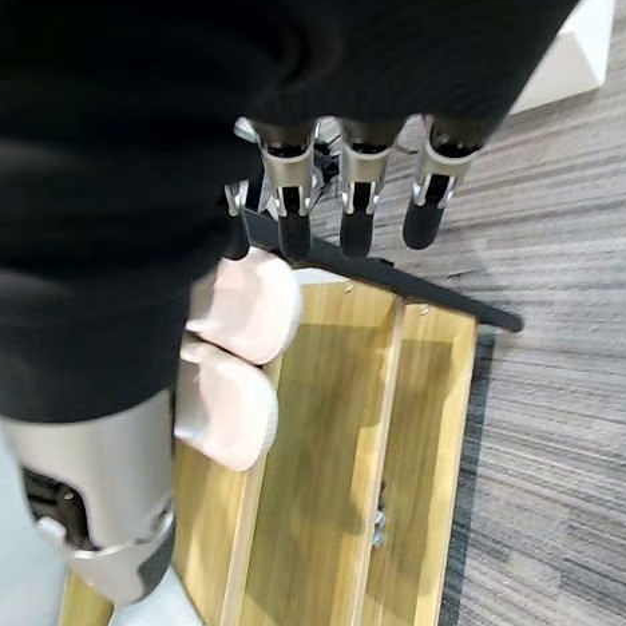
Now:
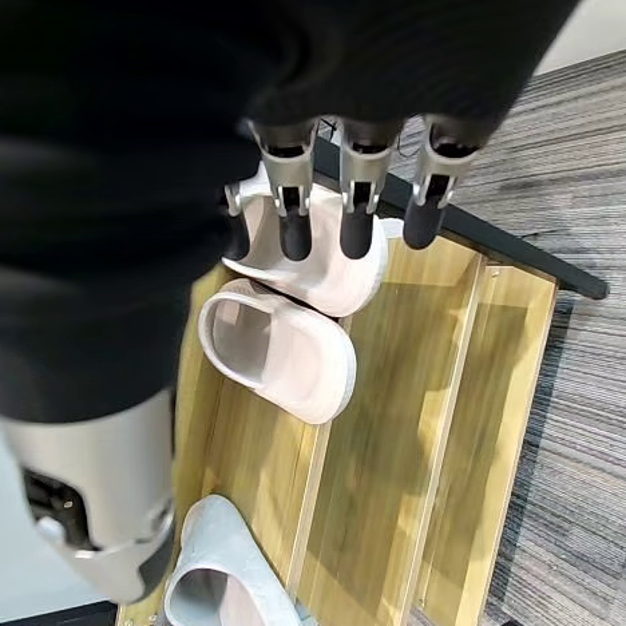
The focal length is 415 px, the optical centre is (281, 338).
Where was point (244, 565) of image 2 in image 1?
[174, 624]
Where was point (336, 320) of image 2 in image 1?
[259, 367]
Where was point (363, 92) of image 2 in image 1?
on the gripper
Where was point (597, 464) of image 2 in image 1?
[527, 488]
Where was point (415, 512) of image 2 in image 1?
[355, 550]
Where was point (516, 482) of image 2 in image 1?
[458, 511]
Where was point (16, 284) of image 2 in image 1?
on the gripper
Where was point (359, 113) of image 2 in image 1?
on the gripper
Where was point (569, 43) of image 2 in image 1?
hidden
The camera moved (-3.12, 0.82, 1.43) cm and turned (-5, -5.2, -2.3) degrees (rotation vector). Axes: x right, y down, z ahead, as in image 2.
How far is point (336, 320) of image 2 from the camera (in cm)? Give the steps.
In image 1: (259, 367)
Lens distortion: small
With the camera's turn undone = (259, 367) rotated by (5, 5.2, 2.3) degrees = (296, 331)
Disparity in x = 296 - 336 = -40 px
Pixels from centre = 296 - 281 = 15 px
Depth = (focal length · move right - pixels from centre · move ahead) / disparity = (415 · (-3.12) - 15 · 1.43) / (-40) = (-1294.8 - 21.45) / (-40) = -1316.25 / (-40) = 32.9 cm
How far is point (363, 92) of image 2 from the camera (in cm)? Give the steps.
In image 1: it moves with the camera, so can't triangulate
Depth by eye ≈ 6.2 cm
